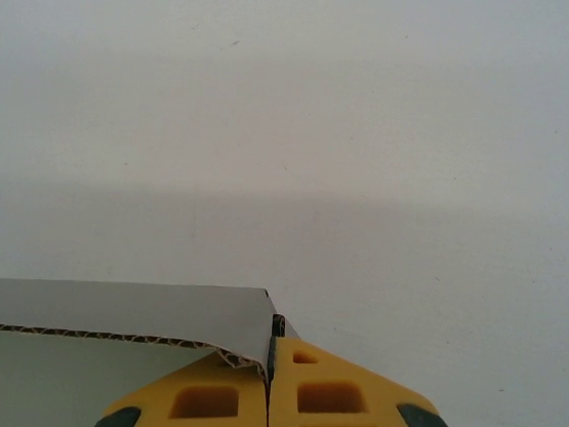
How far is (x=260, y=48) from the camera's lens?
0.275m

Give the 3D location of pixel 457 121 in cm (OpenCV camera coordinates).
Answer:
(10.1, -5.3, 23.5)

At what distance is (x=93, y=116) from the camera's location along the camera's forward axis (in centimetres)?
26.9

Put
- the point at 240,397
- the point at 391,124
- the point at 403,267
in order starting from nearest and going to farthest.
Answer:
the point at 240,397, the point at 403,267, the point at 391,124

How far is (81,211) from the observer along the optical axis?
23.9 cm

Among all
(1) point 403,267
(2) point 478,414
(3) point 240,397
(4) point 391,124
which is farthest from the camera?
(4) point 391,124

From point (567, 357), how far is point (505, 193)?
0.082 meters

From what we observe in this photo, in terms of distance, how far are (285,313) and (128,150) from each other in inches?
5.73

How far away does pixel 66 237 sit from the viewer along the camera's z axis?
0.233 meters

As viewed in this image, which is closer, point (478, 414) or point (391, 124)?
point (478, 414)

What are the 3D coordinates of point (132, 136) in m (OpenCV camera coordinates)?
(-0.099, -0.051, 0.258)

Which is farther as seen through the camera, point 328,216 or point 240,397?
point 328,216

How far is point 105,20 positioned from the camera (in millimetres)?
308

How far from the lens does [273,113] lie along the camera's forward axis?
0.827ft

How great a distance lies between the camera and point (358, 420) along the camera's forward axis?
61 millimetres

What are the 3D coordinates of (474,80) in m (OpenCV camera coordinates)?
(0.115, -0.081, 0.245)

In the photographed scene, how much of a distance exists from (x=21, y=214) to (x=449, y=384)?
0.259 metres

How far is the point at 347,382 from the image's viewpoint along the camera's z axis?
0.072 m

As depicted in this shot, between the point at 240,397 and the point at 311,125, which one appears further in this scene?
the point at 311,125

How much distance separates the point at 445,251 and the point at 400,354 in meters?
0.056

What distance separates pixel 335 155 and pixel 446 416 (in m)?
0.141

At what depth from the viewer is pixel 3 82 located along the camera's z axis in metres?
0.294

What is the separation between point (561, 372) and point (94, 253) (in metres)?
0.240
